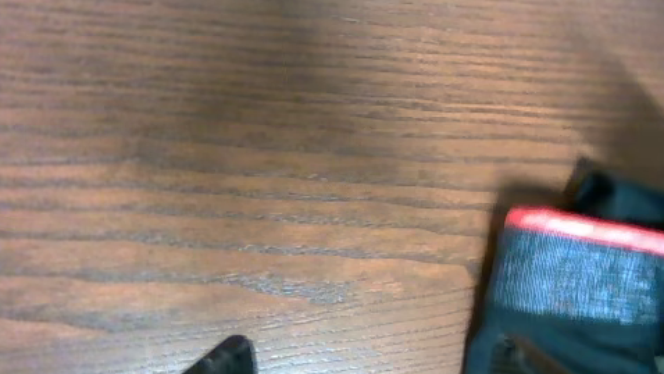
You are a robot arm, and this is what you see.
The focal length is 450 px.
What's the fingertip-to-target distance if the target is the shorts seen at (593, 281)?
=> approx. 16.3 centimeters
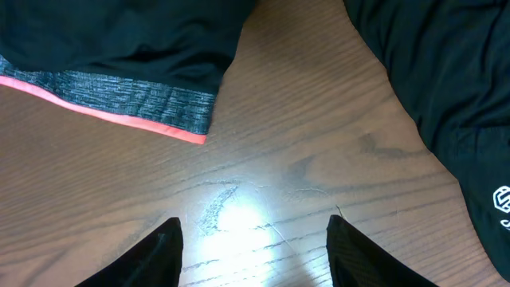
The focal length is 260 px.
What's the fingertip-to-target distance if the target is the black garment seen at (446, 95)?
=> approx. 22.5 centimeters
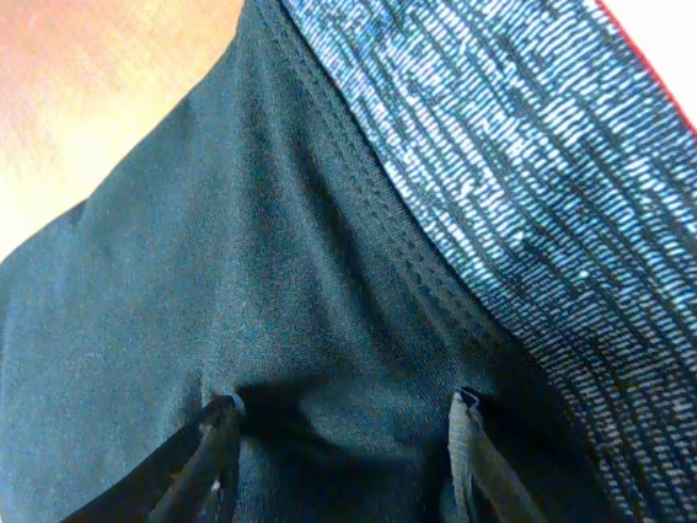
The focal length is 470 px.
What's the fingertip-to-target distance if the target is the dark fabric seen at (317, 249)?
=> approx. 3.9 centimeters
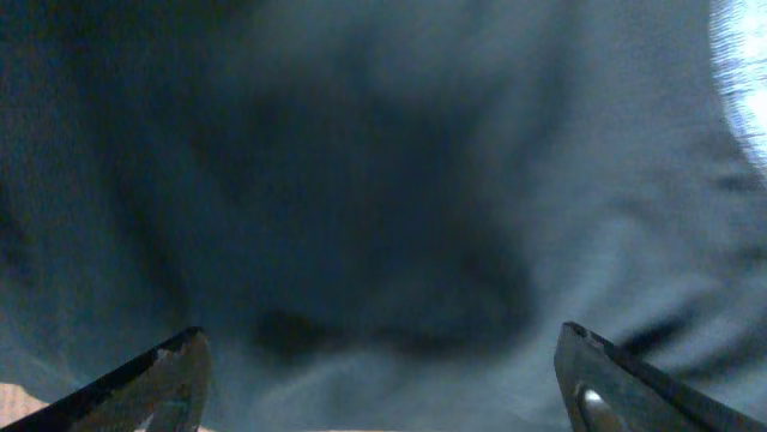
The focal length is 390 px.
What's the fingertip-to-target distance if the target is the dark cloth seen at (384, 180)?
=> approx. 4.9 centimeters
